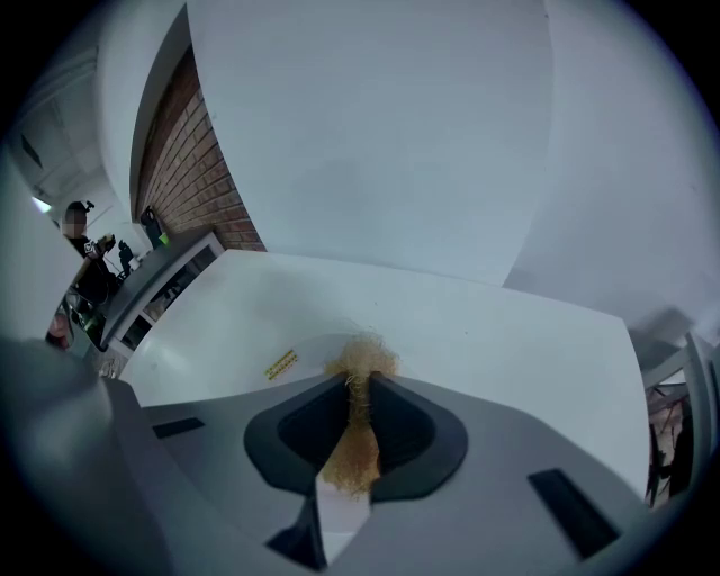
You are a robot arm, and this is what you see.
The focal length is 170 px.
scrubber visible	Yes
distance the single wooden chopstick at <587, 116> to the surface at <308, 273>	Not visible
